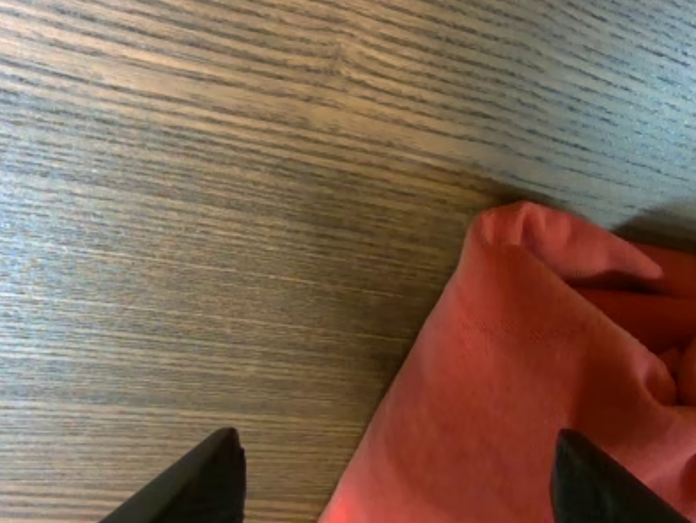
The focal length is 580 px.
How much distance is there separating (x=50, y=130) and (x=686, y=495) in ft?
0.51

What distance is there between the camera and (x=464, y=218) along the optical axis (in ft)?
0.49

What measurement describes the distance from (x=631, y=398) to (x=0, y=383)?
0.15m

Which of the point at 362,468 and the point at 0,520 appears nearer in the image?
the point at 362,468

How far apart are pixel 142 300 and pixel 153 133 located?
0.04m

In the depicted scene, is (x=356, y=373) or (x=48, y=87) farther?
(x=356, y=373)

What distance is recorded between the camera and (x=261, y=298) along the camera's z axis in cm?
15.3

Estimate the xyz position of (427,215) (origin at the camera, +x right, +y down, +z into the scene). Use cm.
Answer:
(2.1, -1.2, 14.6)

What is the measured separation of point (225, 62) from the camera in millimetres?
121

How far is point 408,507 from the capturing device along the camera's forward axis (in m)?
0.13

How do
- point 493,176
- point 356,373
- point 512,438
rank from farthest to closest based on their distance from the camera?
point 356,373
point 493,176
point 512,438

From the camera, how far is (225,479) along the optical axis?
0.289 ft

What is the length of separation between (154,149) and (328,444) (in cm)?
10.6

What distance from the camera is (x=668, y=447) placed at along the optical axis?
0.369 ft

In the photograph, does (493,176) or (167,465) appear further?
(167,465)

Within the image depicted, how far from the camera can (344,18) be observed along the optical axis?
0.391ft

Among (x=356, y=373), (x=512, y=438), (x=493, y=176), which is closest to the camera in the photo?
(x=512, y=438)

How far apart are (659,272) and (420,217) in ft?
0.23

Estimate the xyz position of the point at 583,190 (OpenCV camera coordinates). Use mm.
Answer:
(63, -19, 148)

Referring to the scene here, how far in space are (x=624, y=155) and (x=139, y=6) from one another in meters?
0.12

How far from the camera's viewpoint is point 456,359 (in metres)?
0.13

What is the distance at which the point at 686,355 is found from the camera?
0.451ft

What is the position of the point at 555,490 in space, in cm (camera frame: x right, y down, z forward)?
(3.4, 3.7, 9.1)
